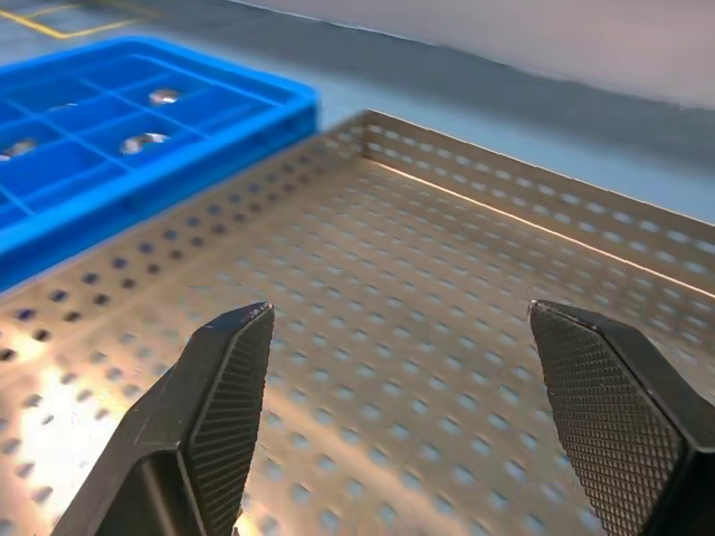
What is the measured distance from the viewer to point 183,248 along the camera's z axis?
0.859 ft

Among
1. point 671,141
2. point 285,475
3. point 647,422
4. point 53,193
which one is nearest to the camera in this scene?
point 647,422

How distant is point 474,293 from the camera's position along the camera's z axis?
0.257m

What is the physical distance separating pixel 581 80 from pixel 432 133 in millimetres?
268

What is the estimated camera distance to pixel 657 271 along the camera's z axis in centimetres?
26.5

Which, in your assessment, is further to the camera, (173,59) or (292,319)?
(173,59)

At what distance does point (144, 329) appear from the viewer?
23.4cm

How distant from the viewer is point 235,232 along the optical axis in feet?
0.947

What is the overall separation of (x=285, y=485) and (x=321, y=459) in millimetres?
17

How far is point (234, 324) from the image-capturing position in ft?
0.267

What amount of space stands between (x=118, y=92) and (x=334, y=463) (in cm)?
35.7

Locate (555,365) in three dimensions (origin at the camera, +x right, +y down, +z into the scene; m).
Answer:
(0.043, 0.020, 0.092)

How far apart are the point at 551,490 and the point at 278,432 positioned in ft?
0.376

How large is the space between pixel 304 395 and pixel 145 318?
0.103 metres

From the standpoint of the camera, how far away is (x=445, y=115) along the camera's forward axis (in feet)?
1.451

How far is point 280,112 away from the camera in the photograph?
0.310m

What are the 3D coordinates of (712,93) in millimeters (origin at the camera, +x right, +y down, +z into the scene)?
(343, -171, 414)

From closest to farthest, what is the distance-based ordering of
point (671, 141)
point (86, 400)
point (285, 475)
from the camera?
1. point (285, 475)
2. point (86, 400)
3. point (671, 141)

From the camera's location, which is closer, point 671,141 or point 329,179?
point 329,179

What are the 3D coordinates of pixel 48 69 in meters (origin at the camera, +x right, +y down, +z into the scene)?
(-0.268, -0.178, 0.379)

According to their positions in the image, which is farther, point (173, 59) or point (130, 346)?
point (173, 59)

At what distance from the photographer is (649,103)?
445 mm
